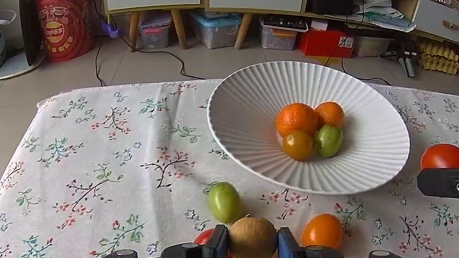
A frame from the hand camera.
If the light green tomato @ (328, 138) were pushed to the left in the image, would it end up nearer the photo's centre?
yes
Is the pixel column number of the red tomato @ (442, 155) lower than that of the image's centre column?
no
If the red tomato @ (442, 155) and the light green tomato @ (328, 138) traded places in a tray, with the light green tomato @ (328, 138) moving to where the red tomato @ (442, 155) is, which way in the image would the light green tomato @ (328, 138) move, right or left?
right
